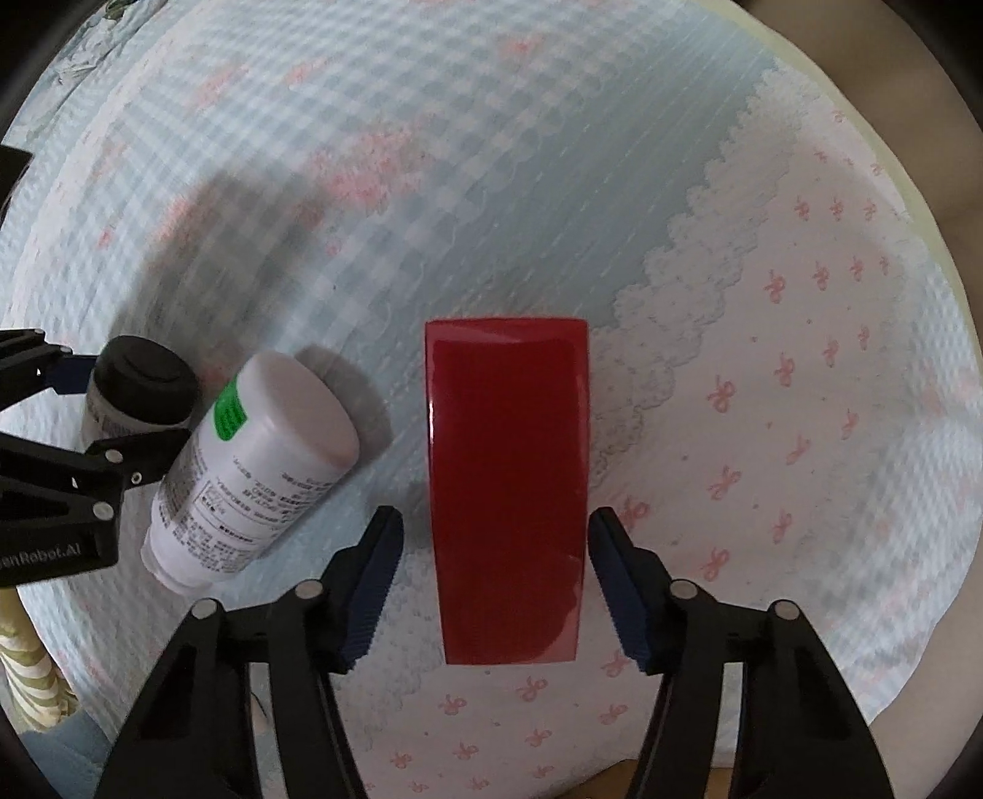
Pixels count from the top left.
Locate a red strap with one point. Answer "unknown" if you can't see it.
unknown

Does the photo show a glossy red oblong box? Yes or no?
Yes

